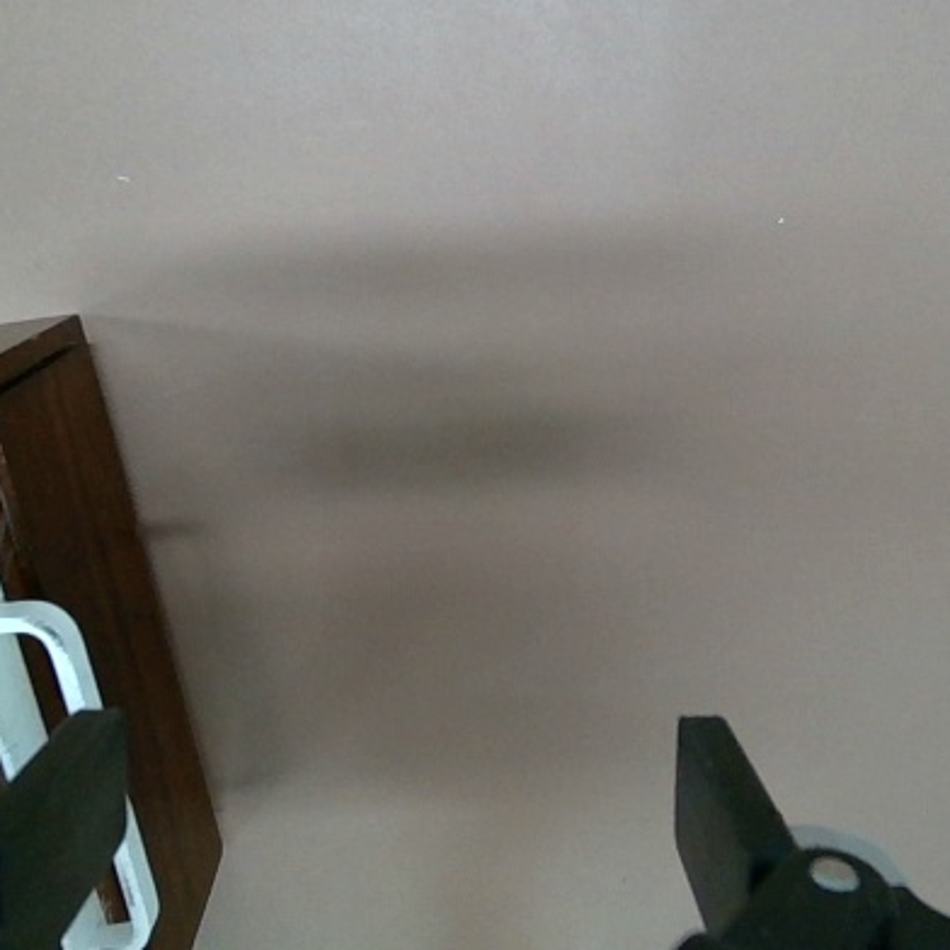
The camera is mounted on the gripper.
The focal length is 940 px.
[request] lateral offset of the drawer seen at column 117, row 587 from the gripper fingers?
[reply] Looks like 167 mm to the left.
[request] How far ahead along the tool axis is the drawer seen at column 117, row 587 from the TCP?
[reply] 314 mm forward.
[request] How far ahead of the fingertips is the white handle seen at column 20, row 679, measured along the gripper's pointing direction?
[reply] Roughly 200 mm.
[request] Measure the sideways offset of the white handle seen at column 20, row 679 from the jaws.
[reply] Something like 165 mm to the left.
